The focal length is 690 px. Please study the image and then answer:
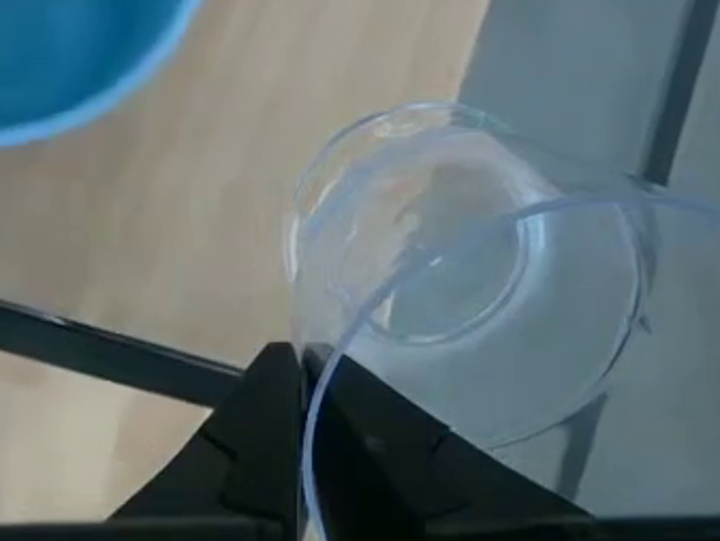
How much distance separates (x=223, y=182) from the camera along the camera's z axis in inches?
8.62

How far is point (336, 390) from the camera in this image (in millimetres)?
90

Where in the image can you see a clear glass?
[565,308]

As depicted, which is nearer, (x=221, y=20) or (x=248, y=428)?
(x=248, y=428)

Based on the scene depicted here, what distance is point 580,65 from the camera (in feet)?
4.87

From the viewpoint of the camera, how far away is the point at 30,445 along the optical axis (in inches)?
13.30

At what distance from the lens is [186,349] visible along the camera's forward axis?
0.22 metres

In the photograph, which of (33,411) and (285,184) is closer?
(285,184)

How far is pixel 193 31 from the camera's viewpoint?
0.21 m

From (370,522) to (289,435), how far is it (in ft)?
0.04

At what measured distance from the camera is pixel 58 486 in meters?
0.35

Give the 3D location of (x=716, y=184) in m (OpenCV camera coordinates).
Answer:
(0.798, -0.196, 1.709)

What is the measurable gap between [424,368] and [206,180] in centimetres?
9.7

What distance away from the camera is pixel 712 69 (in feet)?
5.46

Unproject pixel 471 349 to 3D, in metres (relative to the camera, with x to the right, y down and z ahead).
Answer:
(0.025, 0.018, 0.167)

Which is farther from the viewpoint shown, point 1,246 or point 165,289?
point 165,289

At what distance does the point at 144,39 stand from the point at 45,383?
0.26 metres

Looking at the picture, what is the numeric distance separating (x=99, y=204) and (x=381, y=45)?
0.353 feet
